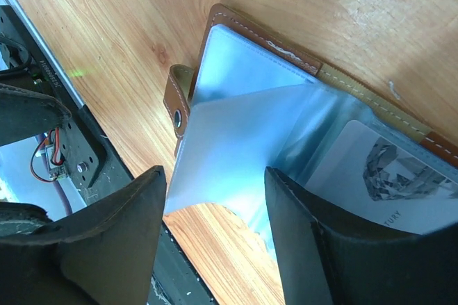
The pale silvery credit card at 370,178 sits 74 mm from the gripper's fingertips.
